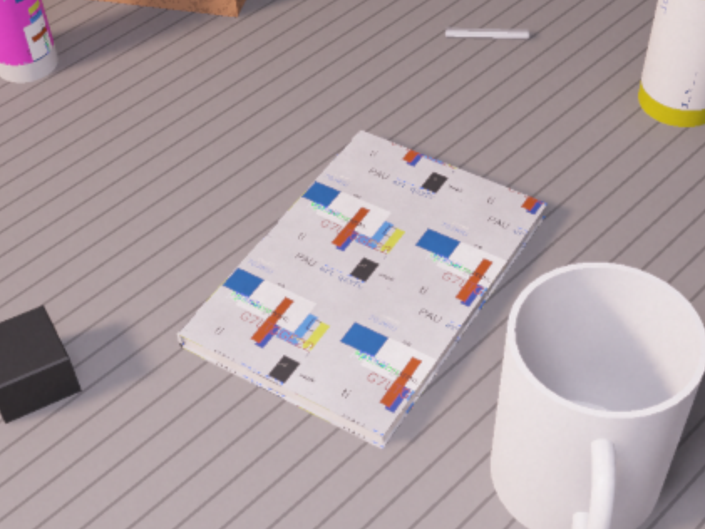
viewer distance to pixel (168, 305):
0.656 m.
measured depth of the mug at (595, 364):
0.572 m.
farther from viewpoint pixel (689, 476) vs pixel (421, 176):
Pixel (421, 176).
